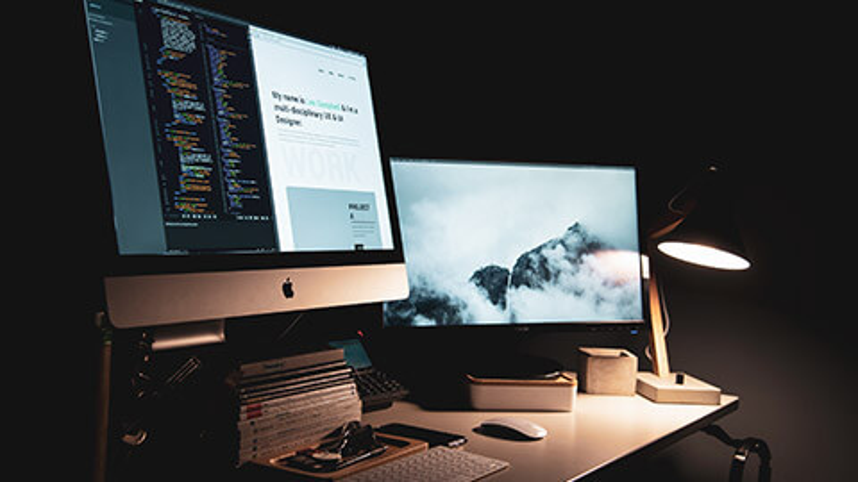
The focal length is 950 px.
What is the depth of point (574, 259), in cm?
201.7
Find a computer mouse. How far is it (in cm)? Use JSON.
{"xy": [512, 429], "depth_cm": 161.3}
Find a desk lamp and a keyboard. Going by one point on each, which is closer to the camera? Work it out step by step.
Desk lamp: at (701, 247), depth ~ 205.6 cm
Keyboard: at (378, 390), depth ~ 177.1 cm
Depths: 177.1 < 205.6
Closer to the camera: keyboard
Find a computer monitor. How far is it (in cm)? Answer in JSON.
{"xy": [517, 245], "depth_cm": 199.0}
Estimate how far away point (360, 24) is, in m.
2.253
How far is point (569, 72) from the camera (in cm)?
237.0
